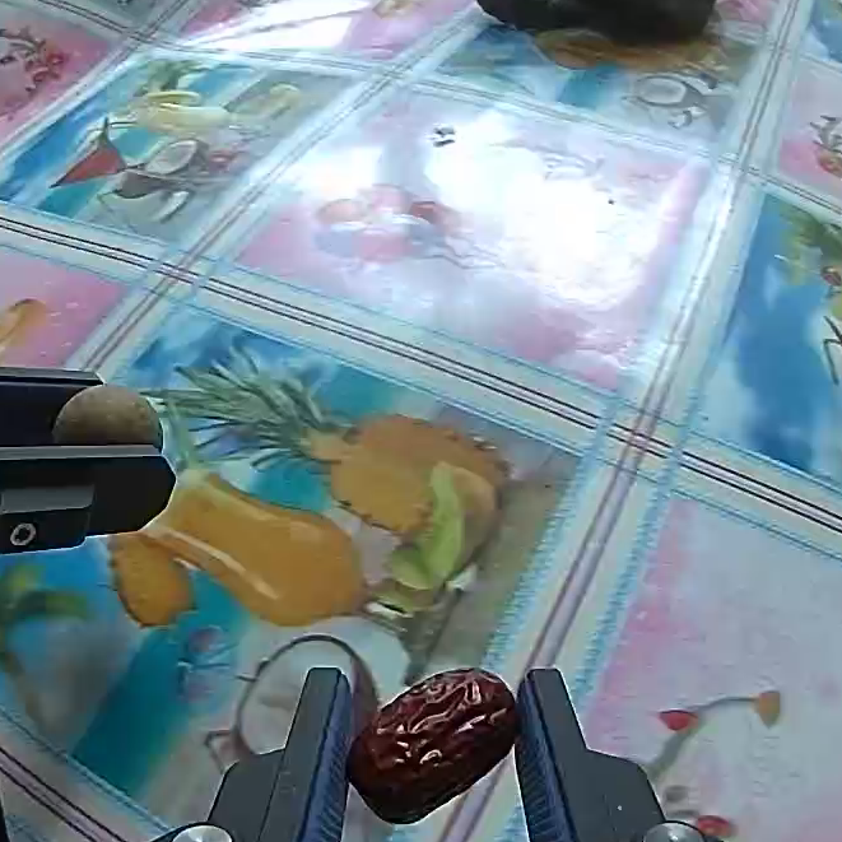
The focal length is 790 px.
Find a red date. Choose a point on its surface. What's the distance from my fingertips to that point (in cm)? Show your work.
Where the fingertips would meet: at (426, 714), depth: about 12.9 cm
Red date: at (433, 743), depth: about 11.0 cm
Ahead = object depth - fingertip depth = 11.0 - 12.9 = -1.9 cm
Right of the fingertips: about 0.1 cm
Down from the fingertips: about -0.1 cm
Total distance = sqrt(ahead^2 + right^2 + down^2) = sqrt((-1.9)^2 + 0.1^2 + (-0.1)^2) = 1.9 cm
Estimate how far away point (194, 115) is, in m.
0.294
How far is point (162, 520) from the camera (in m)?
0.189
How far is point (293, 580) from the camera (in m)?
0.180
